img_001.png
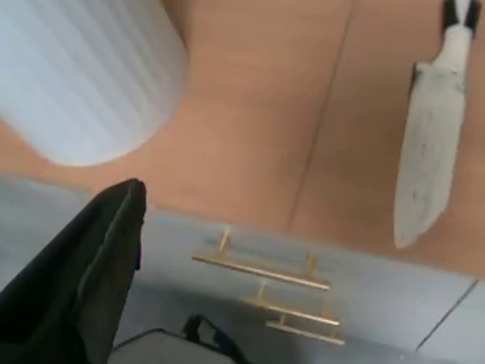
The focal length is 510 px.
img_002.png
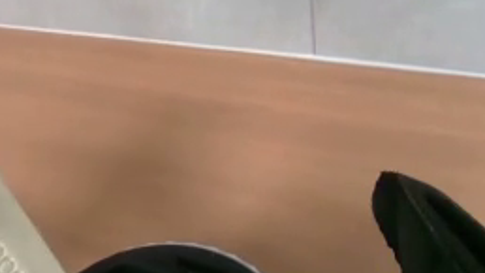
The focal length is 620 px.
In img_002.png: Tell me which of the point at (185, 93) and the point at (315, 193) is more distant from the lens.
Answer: The point at (185, 93)
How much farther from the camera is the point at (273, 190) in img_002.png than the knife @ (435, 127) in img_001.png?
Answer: 26.9 cm
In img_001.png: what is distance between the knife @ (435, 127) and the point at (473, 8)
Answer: 12.1 cm
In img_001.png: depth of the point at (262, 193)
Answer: 41.8 cm
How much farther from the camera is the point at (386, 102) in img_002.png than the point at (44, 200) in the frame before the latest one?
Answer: 17.9 cm
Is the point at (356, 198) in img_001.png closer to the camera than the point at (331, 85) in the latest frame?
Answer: Yes
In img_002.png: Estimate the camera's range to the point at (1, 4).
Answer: 94.9 cm
